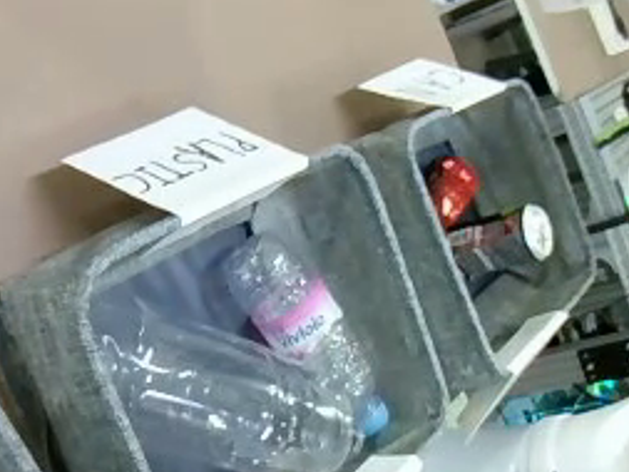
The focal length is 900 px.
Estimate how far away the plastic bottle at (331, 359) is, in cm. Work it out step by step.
Physical size ≈ 17.0 cm
Opposite edges: (246, 244), (382, 428)
Size in the image = sqrt((382 - 246)^2 + (428 - 244)^2) = 229 px
Distance from the camera = focal length * physical size / size in the image = 900 * 17.0 / 229 = 66.8 cm
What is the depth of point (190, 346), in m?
0.606
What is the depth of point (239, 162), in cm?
54.7
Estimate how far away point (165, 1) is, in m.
0.650
